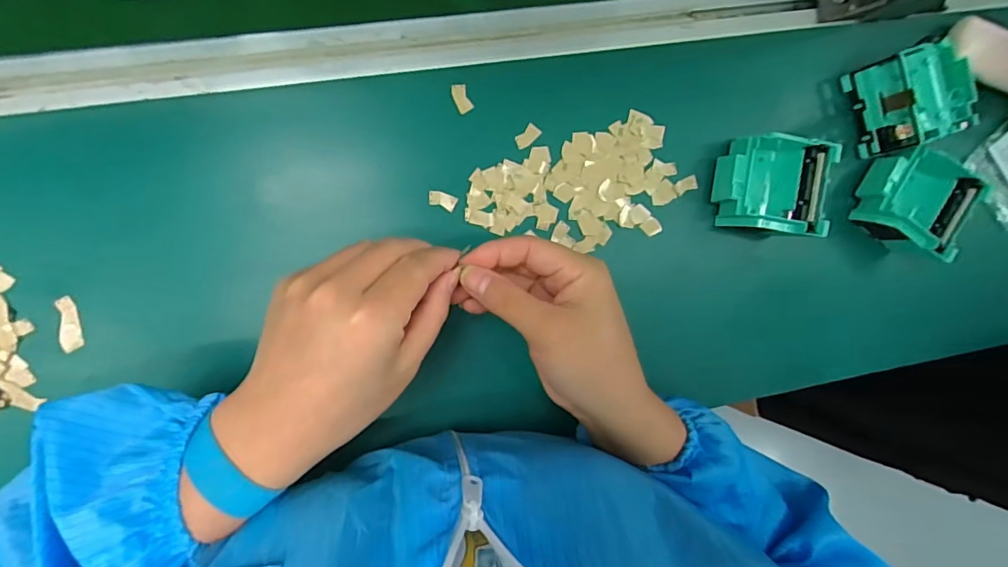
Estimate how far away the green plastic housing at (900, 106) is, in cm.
40.5
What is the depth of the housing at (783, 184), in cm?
39.8
